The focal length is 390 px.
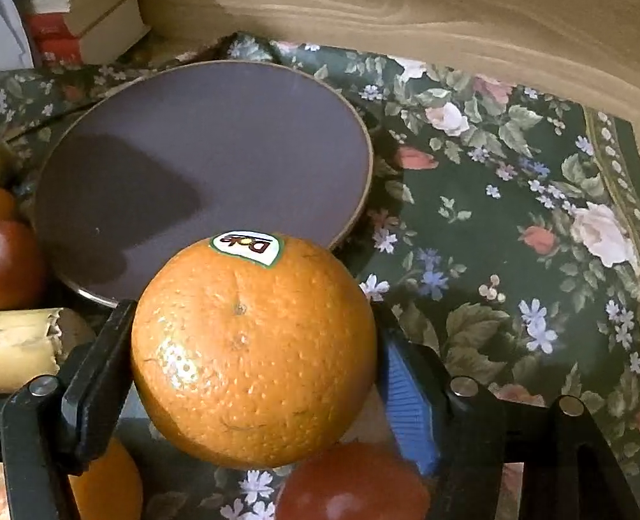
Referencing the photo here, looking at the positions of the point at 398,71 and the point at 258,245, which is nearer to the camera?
the point at 258,245

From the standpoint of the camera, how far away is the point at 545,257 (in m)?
0.19

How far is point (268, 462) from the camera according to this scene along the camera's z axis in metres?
0.08

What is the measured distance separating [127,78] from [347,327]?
0.998 feet

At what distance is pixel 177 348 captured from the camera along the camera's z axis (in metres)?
0.08

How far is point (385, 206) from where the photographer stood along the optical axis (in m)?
0.21

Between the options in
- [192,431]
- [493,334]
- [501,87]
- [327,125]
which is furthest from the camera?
[501,87]

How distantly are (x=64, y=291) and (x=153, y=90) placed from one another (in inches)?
6.22

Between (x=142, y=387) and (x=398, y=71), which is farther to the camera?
(x=398, y=71)

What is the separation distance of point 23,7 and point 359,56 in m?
0.32

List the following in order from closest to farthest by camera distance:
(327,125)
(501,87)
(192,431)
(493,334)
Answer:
(192,431)
(493,334)
(327,125)
(501,87)

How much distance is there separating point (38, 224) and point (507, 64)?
36.3 centimetres

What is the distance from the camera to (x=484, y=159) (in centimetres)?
24.3

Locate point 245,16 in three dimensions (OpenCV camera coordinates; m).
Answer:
(-0.062, -0.225, 0.311)

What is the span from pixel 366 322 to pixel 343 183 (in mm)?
115

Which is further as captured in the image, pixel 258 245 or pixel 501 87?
pixel 501 87

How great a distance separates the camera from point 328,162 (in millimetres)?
209

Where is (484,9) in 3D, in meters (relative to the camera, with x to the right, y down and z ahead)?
(0.142, -0.191, 0.250)

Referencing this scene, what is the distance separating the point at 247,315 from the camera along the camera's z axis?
0.273 feet

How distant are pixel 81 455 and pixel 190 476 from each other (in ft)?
0.27

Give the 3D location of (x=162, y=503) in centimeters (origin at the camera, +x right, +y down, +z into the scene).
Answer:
(-5.4, 9.5, 12.0)

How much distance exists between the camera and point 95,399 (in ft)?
0.23

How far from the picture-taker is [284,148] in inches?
8.72
